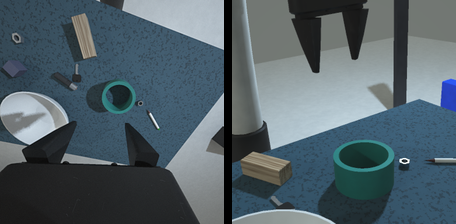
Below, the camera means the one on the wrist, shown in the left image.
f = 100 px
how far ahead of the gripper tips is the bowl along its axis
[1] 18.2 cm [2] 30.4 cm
[1] 18.2 cm
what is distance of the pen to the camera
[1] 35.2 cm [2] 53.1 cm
[1] 35.2 cm
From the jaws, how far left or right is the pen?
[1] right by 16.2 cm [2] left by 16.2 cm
[1] right by 16.2 cm
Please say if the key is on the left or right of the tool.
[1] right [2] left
[2] left
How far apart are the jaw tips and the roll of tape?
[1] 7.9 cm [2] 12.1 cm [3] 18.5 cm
[3] 18.5 cm
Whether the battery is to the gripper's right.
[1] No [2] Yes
[1] No
